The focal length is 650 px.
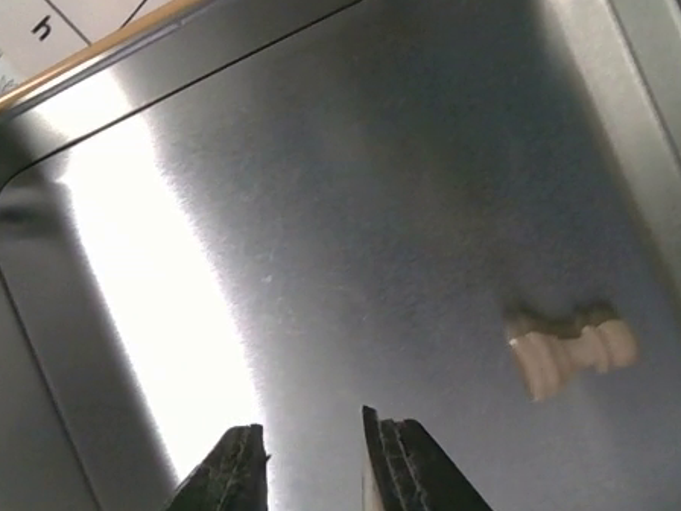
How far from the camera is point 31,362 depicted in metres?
0.194

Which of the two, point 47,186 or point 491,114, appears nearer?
point 491,114

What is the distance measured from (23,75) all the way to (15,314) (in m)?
0.071

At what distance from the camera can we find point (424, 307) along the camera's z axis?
17.4 centimetres

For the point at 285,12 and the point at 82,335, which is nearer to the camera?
the point at 285,12

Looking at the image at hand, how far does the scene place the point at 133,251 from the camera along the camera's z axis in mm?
186

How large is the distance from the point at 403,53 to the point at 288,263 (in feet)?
0.208

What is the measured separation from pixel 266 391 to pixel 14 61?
0.394ft

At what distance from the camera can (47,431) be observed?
0.189 meters

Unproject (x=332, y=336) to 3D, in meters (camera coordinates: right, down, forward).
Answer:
(-0.003, 0.022, 0.179)

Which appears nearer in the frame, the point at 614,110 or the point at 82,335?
the point at 614,110

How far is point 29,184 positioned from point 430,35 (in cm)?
12.2

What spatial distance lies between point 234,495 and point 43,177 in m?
0.147

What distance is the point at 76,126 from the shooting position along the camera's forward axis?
0.181 m

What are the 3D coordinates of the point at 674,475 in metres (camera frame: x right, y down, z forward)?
(0.084, 0.055, 0.169)

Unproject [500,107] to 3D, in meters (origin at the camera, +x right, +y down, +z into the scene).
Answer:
(0.040, -0.038, 0.165)

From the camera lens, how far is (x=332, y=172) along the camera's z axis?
174 mm

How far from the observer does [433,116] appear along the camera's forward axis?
0.551ft

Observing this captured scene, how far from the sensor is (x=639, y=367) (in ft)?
0.548

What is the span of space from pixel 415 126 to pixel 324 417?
0.271ft

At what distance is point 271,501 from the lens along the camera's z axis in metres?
0.187
